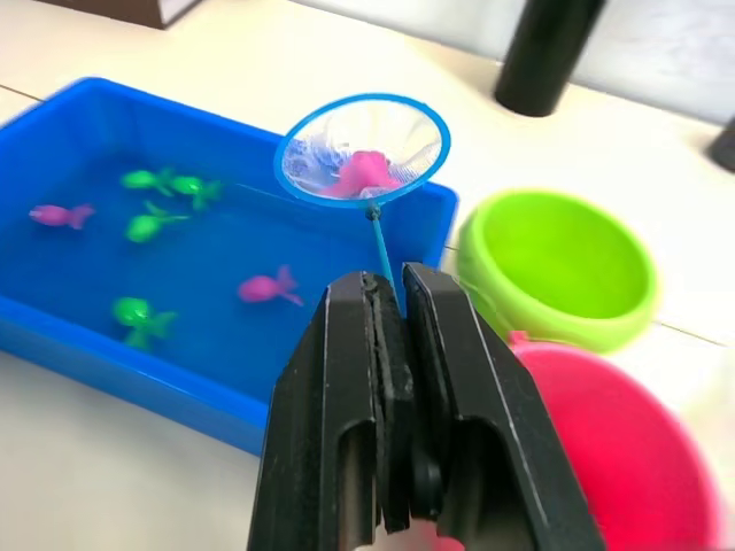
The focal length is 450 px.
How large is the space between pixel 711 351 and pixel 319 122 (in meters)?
0.312

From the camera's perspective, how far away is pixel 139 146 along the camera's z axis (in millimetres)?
337

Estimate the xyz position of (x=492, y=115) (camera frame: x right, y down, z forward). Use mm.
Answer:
(142, -179, 515)

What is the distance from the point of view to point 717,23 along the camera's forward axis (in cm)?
54.8

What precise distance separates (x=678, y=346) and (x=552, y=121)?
31.1 cm

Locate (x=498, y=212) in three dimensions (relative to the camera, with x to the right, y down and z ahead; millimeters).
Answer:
(80, -36, 276)

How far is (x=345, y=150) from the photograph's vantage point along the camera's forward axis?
20.6cm

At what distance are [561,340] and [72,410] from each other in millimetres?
252

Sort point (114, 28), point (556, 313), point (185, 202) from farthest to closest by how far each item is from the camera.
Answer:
point (114, 28), point (185, 202), point (556, 313)

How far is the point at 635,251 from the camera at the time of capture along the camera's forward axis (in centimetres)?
26.1

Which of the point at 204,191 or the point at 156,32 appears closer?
the point at 204,191

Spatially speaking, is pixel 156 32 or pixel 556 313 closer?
pixel 556 313

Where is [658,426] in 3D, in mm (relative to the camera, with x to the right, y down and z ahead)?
(124, 66, 190)

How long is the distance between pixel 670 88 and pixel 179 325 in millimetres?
666

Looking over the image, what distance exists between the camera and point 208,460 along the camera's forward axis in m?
0.221

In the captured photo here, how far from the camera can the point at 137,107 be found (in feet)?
1.051

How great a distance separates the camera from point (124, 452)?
0.219m

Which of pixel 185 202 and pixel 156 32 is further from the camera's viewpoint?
pixel 156 32

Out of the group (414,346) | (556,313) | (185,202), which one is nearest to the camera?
(414,346)

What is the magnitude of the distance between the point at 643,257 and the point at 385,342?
243 millimetres

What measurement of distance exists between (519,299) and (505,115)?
0.356 m

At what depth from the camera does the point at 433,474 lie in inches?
2.44

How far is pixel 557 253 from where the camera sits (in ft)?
0.977
